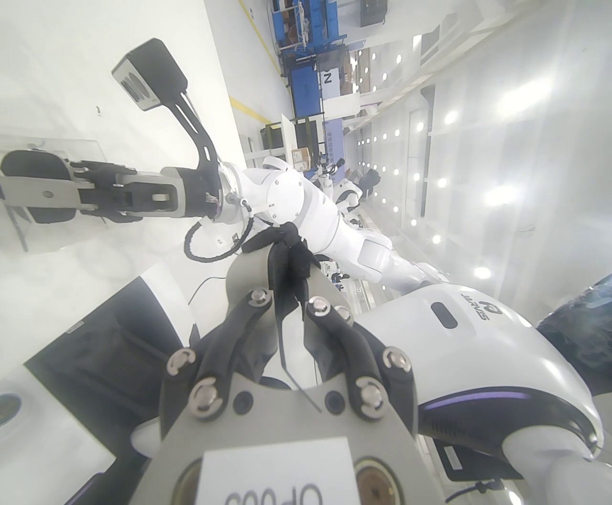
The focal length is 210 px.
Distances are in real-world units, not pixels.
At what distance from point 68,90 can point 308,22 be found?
5.795 metres

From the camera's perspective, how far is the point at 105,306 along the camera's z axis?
0.642 m

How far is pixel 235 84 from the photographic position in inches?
97.51

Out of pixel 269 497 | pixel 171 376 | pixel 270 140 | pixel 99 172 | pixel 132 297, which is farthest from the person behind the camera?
pixel 270 140

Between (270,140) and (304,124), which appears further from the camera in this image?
(304,124)

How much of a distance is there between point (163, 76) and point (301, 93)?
19.617ft

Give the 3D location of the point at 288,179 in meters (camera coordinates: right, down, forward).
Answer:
(-0.009, -0.099, 0.292)

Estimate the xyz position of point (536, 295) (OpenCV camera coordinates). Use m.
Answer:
(4.120, 0.756, 3.621)

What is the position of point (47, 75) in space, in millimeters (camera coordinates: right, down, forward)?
(-266, -189, 229)

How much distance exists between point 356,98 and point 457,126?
2.621m

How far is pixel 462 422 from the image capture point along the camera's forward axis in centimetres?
34.4

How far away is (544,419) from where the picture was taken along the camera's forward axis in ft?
0.975

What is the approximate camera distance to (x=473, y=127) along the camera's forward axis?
4.316 metres

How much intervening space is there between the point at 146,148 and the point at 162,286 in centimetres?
53.8

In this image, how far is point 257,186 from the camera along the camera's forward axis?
0.270 m

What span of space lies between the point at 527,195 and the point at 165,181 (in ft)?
17.538

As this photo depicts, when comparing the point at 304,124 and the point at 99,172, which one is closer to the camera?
the point at 99,172

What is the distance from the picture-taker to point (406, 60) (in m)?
5.291

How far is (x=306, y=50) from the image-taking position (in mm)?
4498

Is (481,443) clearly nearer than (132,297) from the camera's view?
Yes

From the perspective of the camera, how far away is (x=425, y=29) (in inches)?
166.47

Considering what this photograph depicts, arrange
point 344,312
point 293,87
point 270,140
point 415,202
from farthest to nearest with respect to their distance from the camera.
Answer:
point 415,202, point 293,87, point 270,140, point 344,312

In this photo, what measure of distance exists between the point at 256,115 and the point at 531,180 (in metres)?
4.545
